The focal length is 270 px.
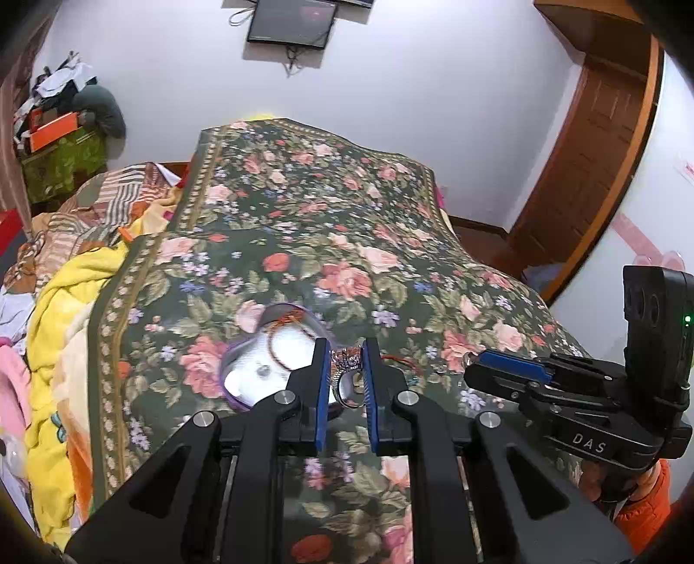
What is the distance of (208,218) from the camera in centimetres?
43.2

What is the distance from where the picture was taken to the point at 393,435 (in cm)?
6.5

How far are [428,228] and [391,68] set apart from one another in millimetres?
1085

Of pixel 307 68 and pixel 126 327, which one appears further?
pixel 307 68

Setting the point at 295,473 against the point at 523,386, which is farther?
the point at 295,473

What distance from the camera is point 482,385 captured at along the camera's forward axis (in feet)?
0.474

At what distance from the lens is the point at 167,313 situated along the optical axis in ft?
0.689

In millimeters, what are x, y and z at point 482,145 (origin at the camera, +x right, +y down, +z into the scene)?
(953, -954, 1552)

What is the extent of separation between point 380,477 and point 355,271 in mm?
216

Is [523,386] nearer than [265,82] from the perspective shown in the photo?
Yes

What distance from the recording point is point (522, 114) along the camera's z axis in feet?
4.526

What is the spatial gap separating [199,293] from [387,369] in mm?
221

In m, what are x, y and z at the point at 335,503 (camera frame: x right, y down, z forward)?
(-0.009, 0.160, 0.140)

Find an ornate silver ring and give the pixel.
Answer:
(345, 378)

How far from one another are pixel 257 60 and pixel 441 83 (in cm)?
105.2

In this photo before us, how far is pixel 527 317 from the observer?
311 millimetres

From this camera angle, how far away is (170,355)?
18.3 cm

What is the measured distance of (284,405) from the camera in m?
0.072
